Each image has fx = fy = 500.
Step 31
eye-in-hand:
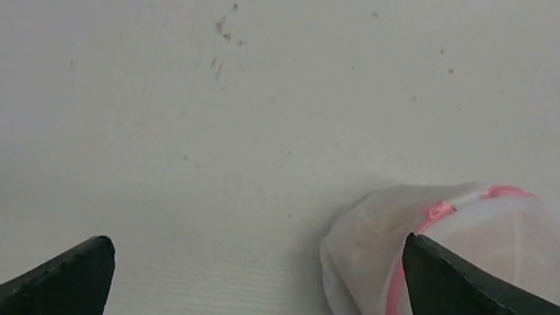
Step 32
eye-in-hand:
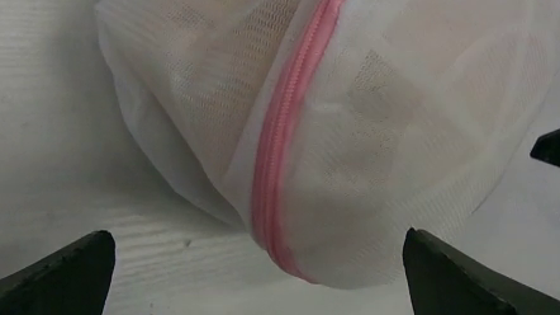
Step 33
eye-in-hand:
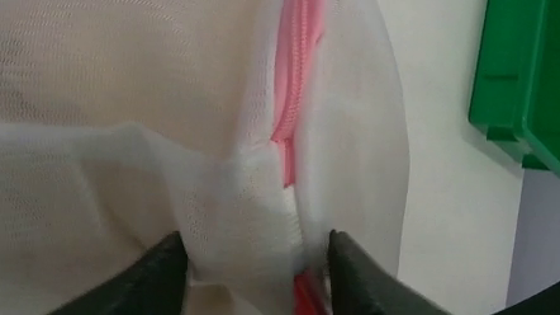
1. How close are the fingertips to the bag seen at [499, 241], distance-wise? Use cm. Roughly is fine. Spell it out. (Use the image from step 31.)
Twenty-four centimetres.
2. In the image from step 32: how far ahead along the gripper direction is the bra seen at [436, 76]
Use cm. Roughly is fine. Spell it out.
Three centimetres.
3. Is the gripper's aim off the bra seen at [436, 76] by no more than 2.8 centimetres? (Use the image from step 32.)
No.
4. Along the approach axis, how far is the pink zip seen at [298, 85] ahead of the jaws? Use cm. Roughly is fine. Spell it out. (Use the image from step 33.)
Two centimetres.
